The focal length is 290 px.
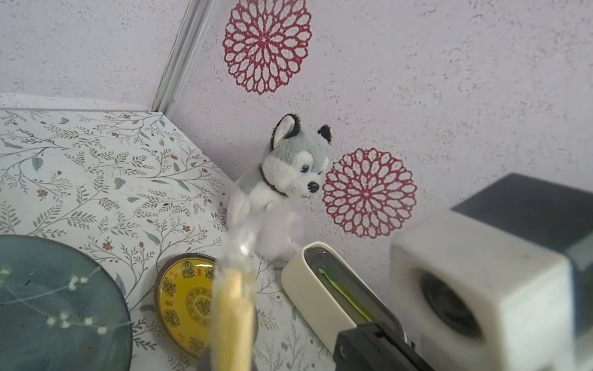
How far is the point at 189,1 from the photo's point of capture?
0.65m

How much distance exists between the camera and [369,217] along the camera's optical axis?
639 millimetres

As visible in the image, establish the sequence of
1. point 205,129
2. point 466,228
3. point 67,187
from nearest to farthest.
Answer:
point 466,228
point 67,187
point 205,129

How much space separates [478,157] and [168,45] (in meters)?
0.67

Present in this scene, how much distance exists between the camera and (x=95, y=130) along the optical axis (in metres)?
0.49

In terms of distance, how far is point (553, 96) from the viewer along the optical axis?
0.52m

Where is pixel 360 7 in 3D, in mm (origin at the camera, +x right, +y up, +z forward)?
(108, 305, 579)

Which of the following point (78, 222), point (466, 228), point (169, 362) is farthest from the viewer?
point (78, 222)

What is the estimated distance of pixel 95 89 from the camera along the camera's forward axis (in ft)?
1.79

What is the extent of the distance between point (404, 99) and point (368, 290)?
32.8 centimetres

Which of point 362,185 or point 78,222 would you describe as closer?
point 78,222

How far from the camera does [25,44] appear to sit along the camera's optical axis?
39.3 centimetres

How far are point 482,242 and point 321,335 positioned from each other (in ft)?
1.41

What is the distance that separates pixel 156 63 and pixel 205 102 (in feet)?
0.47

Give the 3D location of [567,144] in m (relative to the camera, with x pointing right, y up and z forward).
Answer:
(0.383, 0.054, 0.525)

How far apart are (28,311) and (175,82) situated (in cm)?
63.9

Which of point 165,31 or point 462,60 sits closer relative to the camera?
point 462,60

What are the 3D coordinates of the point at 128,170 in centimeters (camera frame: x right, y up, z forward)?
(-30.4, 2.6, 47.1)

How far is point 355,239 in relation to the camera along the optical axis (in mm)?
657

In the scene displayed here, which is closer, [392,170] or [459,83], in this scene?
[459,83]

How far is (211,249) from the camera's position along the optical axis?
0.46m

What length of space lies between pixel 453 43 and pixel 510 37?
69mm

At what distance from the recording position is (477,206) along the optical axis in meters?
0.10
